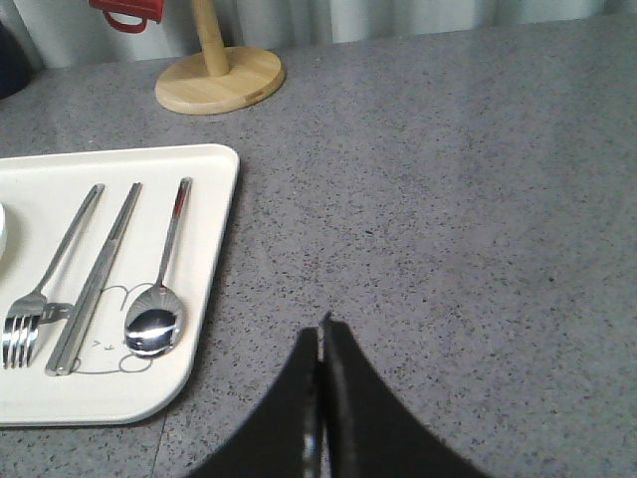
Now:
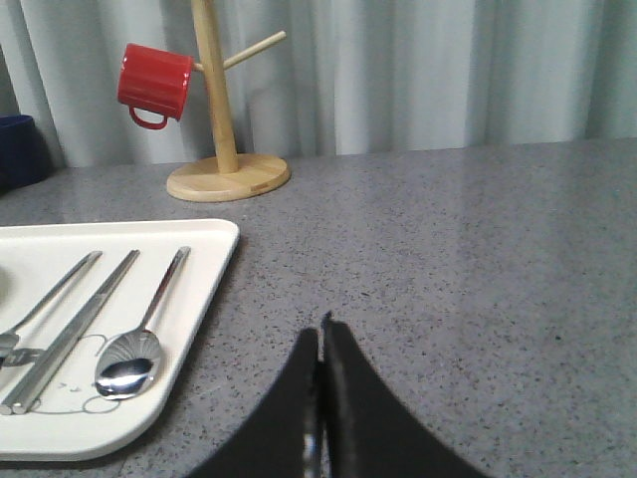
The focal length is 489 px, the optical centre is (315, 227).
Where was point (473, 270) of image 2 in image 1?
[474, 200]
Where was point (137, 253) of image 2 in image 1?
[140, 186]
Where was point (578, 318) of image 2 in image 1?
[572, 256]
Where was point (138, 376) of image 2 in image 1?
[165, 329]
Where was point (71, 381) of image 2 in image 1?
[103, 339]
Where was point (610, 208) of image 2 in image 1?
[619, 114]
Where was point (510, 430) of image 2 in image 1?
[499, 381]
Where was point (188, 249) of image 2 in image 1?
[190, 181]
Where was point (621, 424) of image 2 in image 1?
[599, 373]
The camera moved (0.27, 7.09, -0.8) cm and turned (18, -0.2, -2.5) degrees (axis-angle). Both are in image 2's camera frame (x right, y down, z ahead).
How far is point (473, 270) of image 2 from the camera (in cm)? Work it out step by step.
Match in image 1: (474, 200)
Lens distortion: small
Corrected for the turn = (474, 200) rotated by (-18, 0.2, 2.5) degrees = (479, 364)
Parallax in y = 364 - 270 = 94 px
Pixels from centre = 364 - 227 = 137 px
Depth = (focal length * move down - pixels from centre * move ahead) / parallax = (489 * 7.09 - 137 * (-0.8)) / 94 = (3467.01 - (-109.6)) / 94 = 3576.61 / 94 = 38.0 cm
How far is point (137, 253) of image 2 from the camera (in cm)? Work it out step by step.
Match in image 1: (140, 186)
Lens distortion: small
Corrected for the turn = (140, 186) rotated by (-18, 0.2, 2.5) degrees = (137, 334)
Parallax in y = 334 - 253 = 81 px
Pixels from centre = 334 - 227 = 107 px
Depth = (focal length * move down - pixels from centre * move ahead) / parallax = (489 * 7.09 - 107 * (-0.8)) / 81 = (3467.01 - (-85.6)) / 81 = 3552.61 / 81 = 43.9 cm
